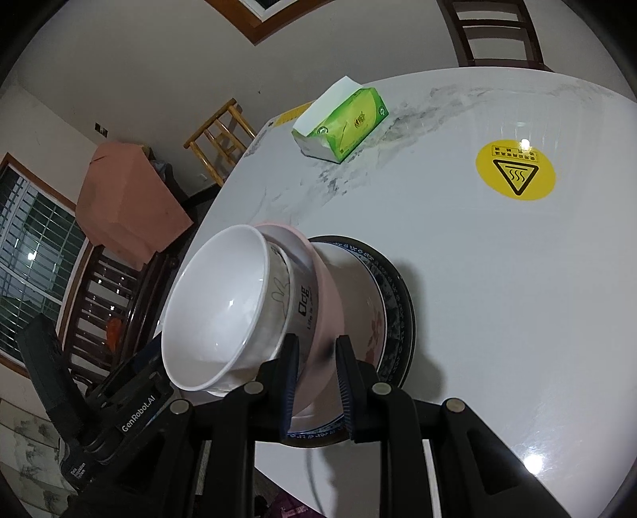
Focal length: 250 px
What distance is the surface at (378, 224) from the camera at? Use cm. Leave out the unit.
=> 24.9
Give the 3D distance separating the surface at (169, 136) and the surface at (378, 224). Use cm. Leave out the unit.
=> 199.9
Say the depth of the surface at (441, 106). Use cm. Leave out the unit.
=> 27.1
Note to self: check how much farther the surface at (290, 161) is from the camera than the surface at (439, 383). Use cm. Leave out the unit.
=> 26.5
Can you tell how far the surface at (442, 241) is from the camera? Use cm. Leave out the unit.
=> 20.0
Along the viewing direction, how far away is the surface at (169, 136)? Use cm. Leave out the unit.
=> 144.7
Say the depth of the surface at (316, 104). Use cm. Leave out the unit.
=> 29.9
